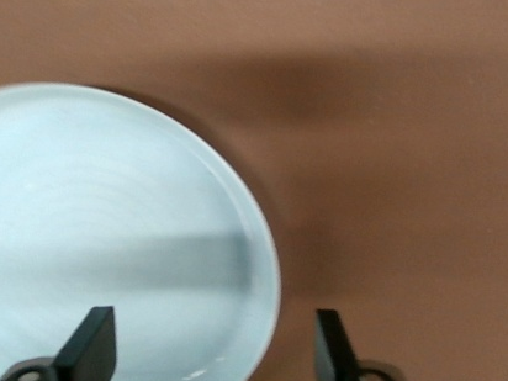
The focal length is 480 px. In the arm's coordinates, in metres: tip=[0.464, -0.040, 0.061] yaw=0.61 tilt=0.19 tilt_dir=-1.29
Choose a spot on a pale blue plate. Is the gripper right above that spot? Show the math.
Pale blue plate: at (63, 243)
Where the gripper would land: (233, 245)
Error right in the image ≈ -0.084 m
Error up in the image ≈ -0.001 m
Image right, in the arm's axes = (cos(yaw), sin(yaw)) = (cos(0.61), sin(0.61)) = (0.820, 0.573)
Image up, in the arm's axes = (-sin(yaw), cos(yaw)) = (-0.573, 0.820)
Move = error right × image right + error up × image up = -0.084 × (0.820, 0.573) + (-0.001) × (-0.573, 0.820) = (-0.068, -0.049) m
New position = tip + move = (0.464, -0.040) + (-0.068, -0.049) = (0.396, -0.089) m
Distance to move = √((-0.068)² + (-0.049)²) = 0.084 m
Lined up (within 0.02 m)? 0.084 ≥ 0.02, so no
